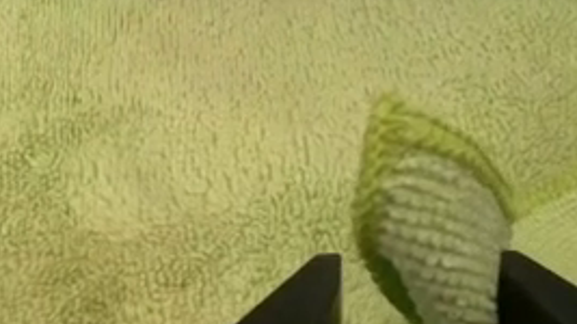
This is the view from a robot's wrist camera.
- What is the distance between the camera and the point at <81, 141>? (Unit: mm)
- 208 millimeters.
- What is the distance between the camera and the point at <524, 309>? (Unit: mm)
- 86 millimeters.
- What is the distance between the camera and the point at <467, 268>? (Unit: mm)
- 100 millimeters.
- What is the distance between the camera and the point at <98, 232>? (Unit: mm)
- 190 millimeters.
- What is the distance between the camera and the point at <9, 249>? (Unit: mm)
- 192 millimeters.
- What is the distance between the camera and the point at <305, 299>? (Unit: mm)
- 86 millimeters.
